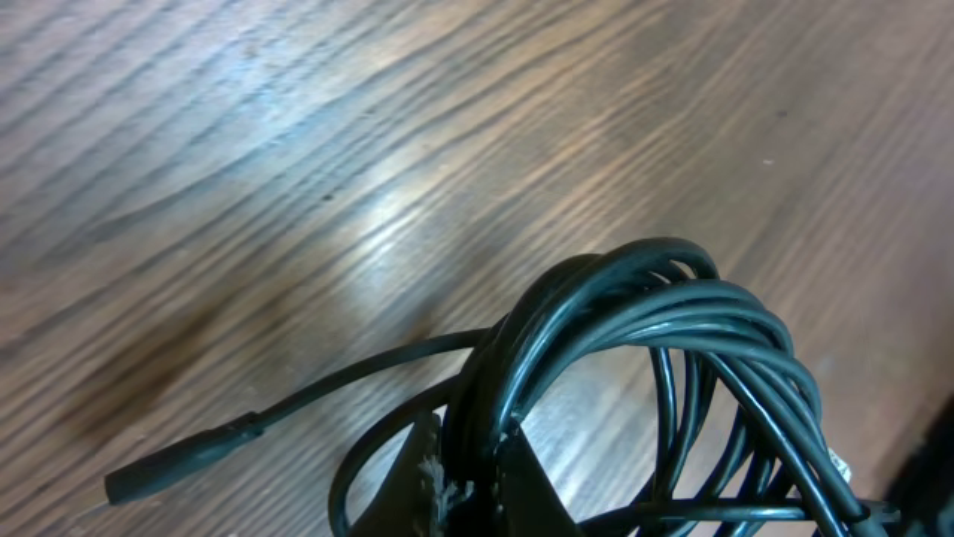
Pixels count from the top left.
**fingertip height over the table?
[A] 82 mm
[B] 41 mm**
A

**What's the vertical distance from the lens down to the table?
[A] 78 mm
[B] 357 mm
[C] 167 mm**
C

